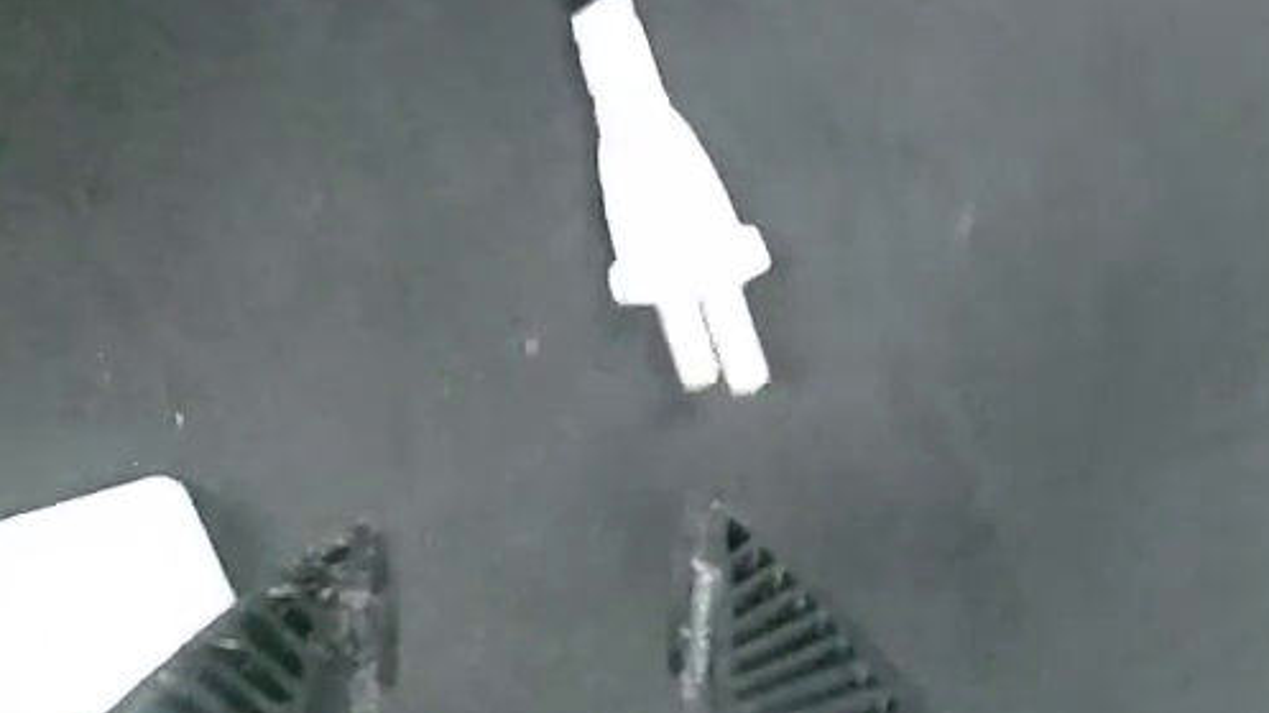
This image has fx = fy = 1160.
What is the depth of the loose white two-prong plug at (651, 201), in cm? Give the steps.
Real span ≈ 5.5 cm
Endpoints: (582, 75), (755, 391)
Span in pixels = √((755 - 582)² + (391 - 75)²) = 360 px
Distance from the camera = focal length · real span / span in pixels = 1160 · 5.5 / 360 = 17.7 cm
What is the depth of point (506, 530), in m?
0.190
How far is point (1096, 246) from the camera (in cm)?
17.7
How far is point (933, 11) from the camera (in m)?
0.162
